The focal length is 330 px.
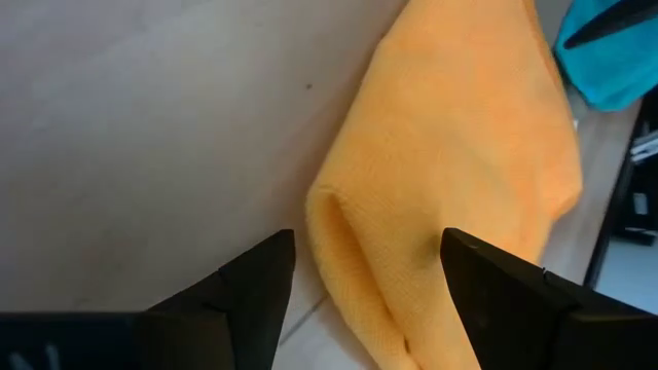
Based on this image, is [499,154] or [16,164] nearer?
[16,164]

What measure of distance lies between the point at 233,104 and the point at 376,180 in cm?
5.0

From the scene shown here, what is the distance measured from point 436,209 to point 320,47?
7.3 cm

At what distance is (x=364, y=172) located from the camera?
104mm

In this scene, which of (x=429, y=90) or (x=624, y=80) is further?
(x=624, y=80)

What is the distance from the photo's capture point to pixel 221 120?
97mm

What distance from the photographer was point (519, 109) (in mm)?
177

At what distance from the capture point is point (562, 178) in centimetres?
21.2

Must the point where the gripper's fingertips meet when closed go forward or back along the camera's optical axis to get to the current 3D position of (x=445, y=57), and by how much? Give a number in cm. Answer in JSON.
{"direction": "forward", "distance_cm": 3.0}

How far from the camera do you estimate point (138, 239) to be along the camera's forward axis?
84 mm

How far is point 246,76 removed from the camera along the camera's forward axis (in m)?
0.102

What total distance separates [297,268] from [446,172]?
0.229 feet

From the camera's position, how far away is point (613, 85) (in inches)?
10.87

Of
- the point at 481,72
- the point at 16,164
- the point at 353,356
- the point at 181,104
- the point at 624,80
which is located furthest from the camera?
the point at 624,80

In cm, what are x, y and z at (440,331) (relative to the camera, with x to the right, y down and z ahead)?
(4.0, 5.3, 12.3)

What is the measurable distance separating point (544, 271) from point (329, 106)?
0.084 metres

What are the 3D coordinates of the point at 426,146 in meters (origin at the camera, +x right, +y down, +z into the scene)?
(0.036, -0.016, 0.125)

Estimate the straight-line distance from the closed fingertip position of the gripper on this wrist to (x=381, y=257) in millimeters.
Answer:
7

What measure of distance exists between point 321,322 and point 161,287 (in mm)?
58

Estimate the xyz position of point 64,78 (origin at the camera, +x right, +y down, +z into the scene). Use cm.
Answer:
(-6.1, -2.5, 7.4)

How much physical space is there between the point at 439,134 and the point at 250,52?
0.077m

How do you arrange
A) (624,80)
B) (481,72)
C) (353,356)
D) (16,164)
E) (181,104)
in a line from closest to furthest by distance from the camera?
(16,164)
(181,104)
(353,356)
(481,72)
(624,80)

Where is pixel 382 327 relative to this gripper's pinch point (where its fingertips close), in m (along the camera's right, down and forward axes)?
(0.008, 0.029, 0.006)

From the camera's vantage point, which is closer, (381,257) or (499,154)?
(381,257)

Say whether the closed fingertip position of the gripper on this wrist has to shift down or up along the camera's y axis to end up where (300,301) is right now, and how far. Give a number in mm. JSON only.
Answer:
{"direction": "down", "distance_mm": 20}

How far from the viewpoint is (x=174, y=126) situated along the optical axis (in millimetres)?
89

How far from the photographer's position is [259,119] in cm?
10.5
